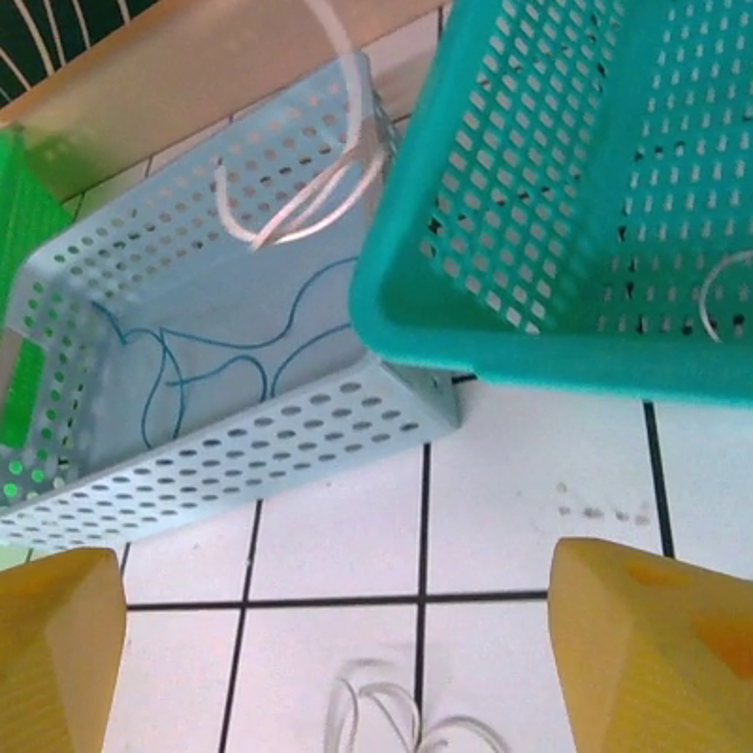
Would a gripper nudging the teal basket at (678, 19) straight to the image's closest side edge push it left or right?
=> Right.
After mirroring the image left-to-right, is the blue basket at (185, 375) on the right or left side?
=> Right.
